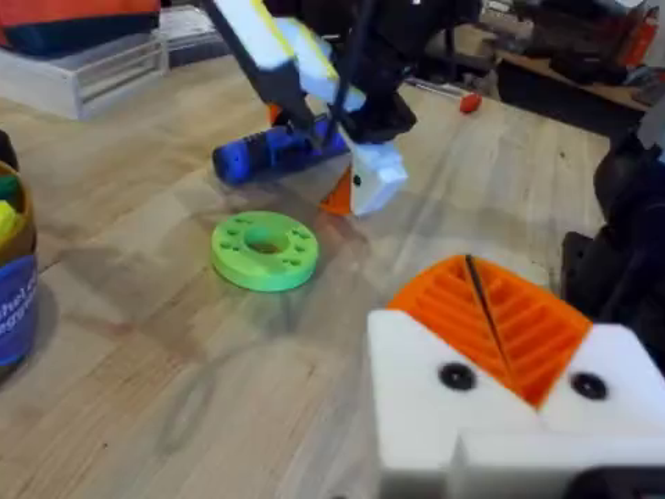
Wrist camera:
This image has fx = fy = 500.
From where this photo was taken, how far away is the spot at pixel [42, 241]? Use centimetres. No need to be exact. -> Roughly 40 centimetres.
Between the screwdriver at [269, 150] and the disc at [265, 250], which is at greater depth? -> The more distant is the screwdriver.
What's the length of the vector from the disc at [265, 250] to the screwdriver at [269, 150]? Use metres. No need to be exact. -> Just about 0.14 metres.
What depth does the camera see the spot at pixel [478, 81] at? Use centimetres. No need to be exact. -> Approximately 139 centimetres.
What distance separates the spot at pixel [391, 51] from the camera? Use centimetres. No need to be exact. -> About 37 centimetres from the camera.
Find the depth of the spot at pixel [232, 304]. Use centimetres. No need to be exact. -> About 38 centimetres.
